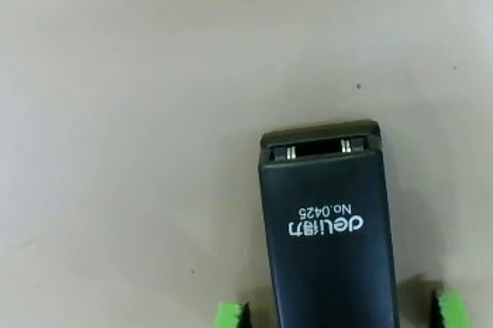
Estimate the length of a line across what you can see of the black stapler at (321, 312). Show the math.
Actual span: about 2.8 cm
Edges: (278, 317), (397, 305)
Span in pixels = sqrt((397 - 278)^2 + (317 - 305)^2) = 120 px
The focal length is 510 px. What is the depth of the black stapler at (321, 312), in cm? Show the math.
Depth = focal length * actual span / span in pixels = 510 * 2.8 / 120 = 11.9 cm
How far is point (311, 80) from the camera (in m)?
0.140
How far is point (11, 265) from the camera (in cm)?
15.9
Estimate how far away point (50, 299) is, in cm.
16.2
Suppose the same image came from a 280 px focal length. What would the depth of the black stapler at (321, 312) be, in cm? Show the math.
Depth = focal length * actual span / span in pixels = 280 * 2.8 / 120 = 6.5 cm
